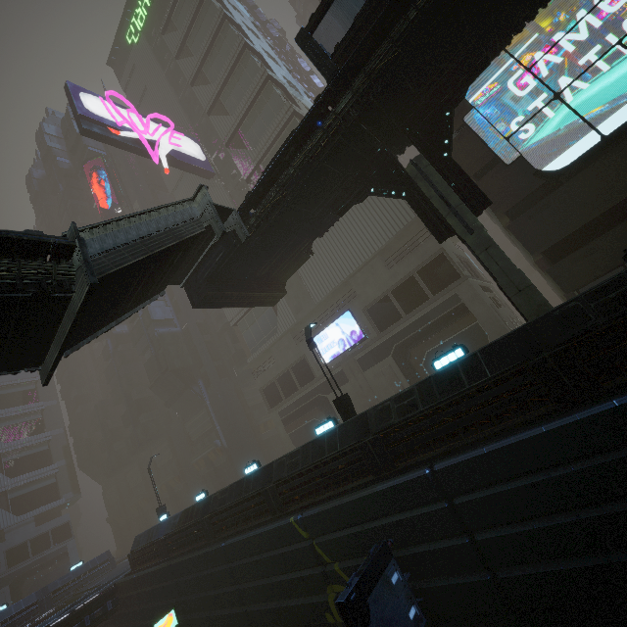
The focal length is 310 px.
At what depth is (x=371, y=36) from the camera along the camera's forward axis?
32.8 ft

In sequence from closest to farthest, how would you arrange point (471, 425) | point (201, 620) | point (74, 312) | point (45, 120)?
point (74, 312) → point (471, 425) → point (201, 620) → point (45, 120)

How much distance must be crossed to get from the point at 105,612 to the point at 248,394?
23081 millimetres

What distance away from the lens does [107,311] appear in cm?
1110

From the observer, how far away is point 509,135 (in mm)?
16312

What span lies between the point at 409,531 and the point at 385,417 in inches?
130

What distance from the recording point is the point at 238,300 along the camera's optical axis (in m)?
17.9

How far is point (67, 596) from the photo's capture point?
3091 cm

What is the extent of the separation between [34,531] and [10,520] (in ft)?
12.6

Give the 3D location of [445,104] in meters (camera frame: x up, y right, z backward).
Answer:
(7.99, 5.03, -11.98)

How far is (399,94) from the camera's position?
37.8 feet

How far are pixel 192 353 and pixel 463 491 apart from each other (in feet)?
132

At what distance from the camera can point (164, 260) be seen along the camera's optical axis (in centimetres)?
1181

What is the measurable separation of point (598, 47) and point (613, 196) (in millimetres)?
6758

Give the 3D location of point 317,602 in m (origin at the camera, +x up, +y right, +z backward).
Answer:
(-10.82, 0.17, -11.76)

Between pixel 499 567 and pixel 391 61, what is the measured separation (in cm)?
1529

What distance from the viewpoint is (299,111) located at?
31.8 metres

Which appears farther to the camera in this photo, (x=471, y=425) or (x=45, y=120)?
(x=45, y=120)

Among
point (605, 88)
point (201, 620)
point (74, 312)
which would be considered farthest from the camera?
point (201, 620)

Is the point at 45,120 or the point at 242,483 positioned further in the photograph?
the point at 45,120

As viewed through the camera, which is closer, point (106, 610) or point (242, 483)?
point (242, 483)

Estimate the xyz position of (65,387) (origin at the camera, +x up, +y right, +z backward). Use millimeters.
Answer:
(-15321, -51443, -64938)

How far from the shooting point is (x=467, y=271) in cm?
2442
